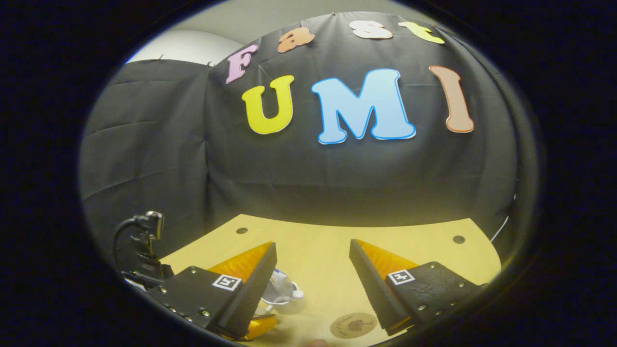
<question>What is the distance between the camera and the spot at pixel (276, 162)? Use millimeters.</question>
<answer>approx. 703 mm</answer>
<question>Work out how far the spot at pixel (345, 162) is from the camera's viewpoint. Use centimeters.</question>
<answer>approx. 56.2 cm</answer>
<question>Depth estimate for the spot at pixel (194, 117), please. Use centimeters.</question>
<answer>approx. 81.9 cm</answer>
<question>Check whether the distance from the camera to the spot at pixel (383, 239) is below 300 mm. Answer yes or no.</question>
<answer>no</answer>
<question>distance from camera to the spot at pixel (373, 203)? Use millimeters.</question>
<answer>approx. 545 mm</answer>
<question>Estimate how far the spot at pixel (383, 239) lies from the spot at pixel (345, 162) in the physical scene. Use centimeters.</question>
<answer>approx. 34.6 cm</answer>
